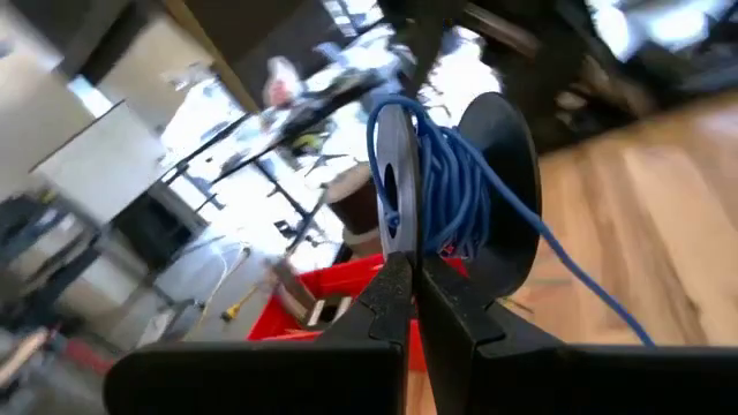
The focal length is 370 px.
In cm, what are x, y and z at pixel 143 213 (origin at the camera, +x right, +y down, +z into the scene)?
(-238.0, 2.8, 385.0)

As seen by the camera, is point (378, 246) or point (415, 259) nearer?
point (415, 259)

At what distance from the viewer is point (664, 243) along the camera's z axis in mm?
354

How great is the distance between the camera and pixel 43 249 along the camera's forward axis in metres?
2.506

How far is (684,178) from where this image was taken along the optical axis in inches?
15.54

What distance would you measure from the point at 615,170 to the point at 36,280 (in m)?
3.209

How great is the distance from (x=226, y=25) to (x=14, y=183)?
2478mm

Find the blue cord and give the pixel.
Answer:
(588,277)

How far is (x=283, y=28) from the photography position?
3.253 meters

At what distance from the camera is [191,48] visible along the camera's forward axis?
350.2cm

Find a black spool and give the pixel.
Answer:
(516, 165)

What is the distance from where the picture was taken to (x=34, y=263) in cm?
245.9

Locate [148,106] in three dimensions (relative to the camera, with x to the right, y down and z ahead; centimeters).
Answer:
(-229.0, -106.9, 377.6)

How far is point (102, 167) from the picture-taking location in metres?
3.636

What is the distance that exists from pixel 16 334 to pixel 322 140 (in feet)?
8.408

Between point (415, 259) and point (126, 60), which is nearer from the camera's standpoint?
point (415, 259)

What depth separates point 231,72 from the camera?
11.242 feet

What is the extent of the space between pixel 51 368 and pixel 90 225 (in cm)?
96.4

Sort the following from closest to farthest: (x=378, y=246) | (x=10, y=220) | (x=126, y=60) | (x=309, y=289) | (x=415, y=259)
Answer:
(x=415, y=259) → (x=309, y=289) → (x=378, y=246) → (x=10, y=220) → (x=126, y=60)
